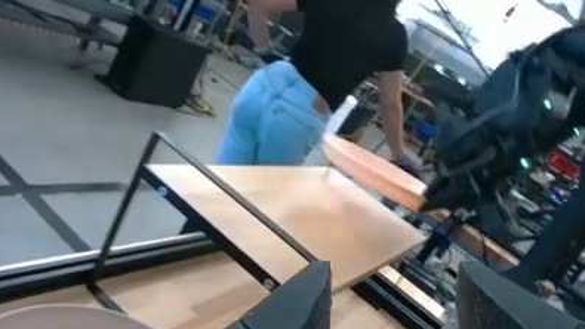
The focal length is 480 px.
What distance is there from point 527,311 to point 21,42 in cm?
440.0

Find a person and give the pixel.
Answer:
(310, 70)

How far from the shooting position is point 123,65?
3.833 meters

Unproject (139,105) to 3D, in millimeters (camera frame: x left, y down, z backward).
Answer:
(1154, -441, -3925)

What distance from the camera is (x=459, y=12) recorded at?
14.800 feet

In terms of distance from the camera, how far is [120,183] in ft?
8.797

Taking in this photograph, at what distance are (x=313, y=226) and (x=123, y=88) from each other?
3594mm

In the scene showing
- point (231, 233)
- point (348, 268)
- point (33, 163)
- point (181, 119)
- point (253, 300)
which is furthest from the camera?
point (181, 119)

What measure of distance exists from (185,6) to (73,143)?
1836mm

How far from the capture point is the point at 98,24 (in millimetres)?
4059

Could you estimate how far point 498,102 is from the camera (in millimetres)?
427

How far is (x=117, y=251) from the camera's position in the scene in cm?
54.2

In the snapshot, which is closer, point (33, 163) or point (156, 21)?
point (33, 163)

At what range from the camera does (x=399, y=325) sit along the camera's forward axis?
0.736 meters

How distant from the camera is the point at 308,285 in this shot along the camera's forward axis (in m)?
0.089

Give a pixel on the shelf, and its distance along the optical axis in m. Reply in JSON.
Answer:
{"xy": [288, 211], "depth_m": 0.523}

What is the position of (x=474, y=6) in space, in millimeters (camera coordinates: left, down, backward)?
(-1725, -1490, -4443)

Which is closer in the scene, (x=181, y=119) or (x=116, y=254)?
(x=116, y=254)

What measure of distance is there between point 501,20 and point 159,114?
3147 millimetres
